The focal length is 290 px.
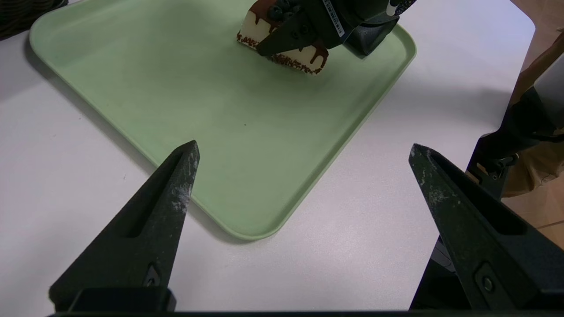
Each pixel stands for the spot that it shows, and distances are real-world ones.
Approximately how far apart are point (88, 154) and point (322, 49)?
0.235 m

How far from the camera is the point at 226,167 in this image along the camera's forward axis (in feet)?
0.828

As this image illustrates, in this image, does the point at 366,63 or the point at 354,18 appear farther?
the point at 366,63

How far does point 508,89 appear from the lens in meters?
0.464

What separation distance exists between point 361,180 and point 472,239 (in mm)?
217

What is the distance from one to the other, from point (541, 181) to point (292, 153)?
108.3 centimetres

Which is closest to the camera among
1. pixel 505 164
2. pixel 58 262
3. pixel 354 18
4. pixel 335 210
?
pixel 58 262

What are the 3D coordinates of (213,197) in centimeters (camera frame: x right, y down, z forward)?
(-5.7, 3.1, 23.8)

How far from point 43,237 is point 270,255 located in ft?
0.532

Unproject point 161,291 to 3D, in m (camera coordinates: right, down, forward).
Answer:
(-0.026, 0.029, 0.061)

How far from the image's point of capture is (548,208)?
139.6 centimetres

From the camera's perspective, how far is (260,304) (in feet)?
0.719

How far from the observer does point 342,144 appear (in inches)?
11.82

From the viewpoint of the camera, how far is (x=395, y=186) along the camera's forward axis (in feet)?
1.007

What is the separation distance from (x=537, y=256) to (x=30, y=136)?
295mm

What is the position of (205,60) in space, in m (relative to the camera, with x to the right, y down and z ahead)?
(-0.078, -0.103, 0.289)

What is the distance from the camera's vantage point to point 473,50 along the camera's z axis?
1.561 ft

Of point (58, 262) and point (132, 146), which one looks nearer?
point (58, 262)

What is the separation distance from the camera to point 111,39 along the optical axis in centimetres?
26.5

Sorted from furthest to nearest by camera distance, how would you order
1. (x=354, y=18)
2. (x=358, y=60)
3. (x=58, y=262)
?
1. (x=358, y=60)
2. (x=354, y=18)
3. (x=58, y=262)

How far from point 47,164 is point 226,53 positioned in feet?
0.618

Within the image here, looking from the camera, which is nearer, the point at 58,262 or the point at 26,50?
the point at 58,262

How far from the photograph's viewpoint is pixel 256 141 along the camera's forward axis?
0.892 ft
